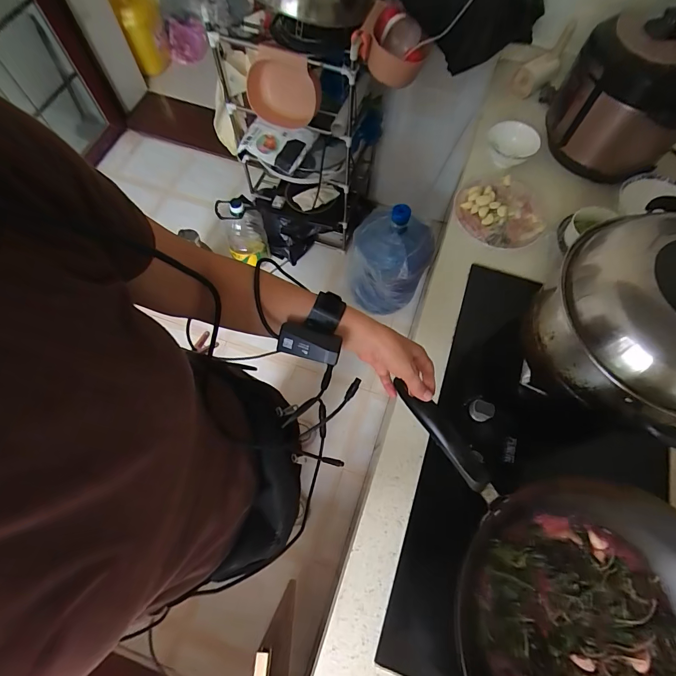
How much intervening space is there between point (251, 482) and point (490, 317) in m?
0.645

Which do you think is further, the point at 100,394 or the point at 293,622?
the point at 293,622

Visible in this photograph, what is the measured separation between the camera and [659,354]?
49.8 cm

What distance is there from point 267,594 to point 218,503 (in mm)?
976

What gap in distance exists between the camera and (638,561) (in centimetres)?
53.2

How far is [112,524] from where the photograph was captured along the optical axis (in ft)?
0.746

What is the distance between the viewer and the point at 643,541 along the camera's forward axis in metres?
0.514

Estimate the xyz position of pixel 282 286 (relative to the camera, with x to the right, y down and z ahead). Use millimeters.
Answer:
(-65, -60, 442)

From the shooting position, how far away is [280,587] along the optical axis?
117.2cm

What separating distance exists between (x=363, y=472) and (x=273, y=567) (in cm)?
41.2

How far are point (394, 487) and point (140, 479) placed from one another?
492 millimetres

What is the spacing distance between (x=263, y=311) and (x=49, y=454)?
265 mm

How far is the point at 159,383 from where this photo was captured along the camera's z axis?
0.257 m

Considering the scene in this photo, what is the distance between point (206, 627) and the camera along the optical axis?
1.149m

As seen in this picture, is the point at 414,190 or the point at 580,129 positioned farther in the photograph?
the point at 414,190

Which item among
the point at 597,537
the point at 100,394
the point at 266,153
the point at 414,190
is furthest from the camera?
the point at 414,190

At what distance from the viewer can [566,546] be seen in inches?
20.90

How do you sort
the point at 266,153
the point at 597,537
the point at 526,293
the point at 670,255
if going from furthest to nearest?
the point at 266,153, the point at 526,293, the point at 597,537, the point at 670,255

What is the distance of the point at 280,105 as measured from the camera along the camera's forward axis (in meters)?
1.159

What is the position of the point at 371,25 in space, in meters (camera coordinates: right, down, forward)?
(0.090, -0.845, 1.023)

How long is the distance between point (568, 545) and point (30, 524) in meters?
0.621

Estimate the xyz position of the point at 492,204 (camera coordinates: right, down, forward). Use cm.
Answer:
(34.6, -30.0, 85.1)

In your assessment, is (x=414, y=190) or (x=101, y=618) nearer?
(x=101, y=618)
